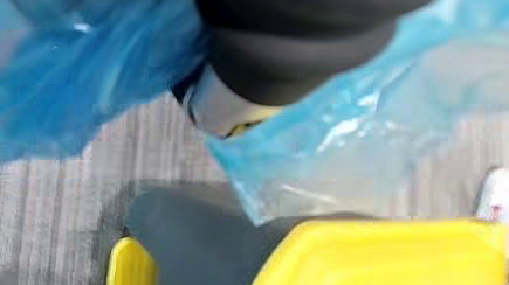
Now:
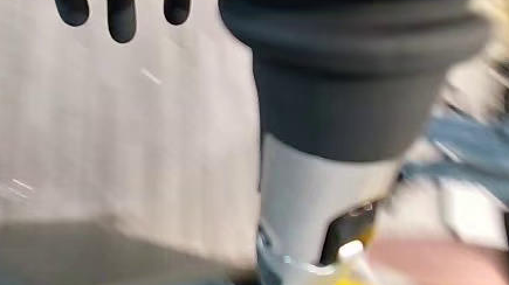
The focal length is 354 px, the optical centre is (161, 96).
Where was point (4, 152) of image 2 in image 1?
[182, 130]
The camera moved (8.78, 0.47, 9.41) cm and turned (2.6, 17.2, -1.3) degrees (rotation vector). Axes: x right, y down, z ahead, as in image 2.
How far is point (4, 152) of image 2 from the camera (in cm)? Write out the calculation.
Same point in image 1: (182, 130)
Lens distortion: small
Without the rotation = (182, 130) rotated by (-2.6, -17.2, 1.3) degrees = (73, 147)
Shift in x = 73 − 4 = 69 px
Pixels from centre = 73 − 161 = -88 px
Depth = (focal length × move right − pixels from centre × move ahead) / shift = (354 × 8.78 − (-88) × 9.41) / 69 = (3108.12 − (-828.08)) / 69 = 3936.2 / 69 = 57.0 cm
